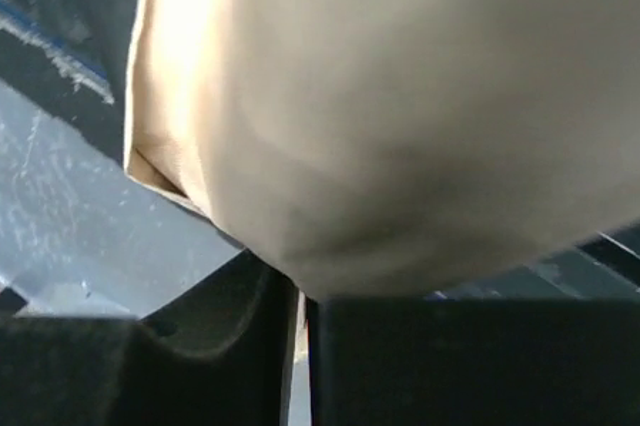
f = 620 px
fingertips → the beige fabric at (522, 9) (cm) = 7.0
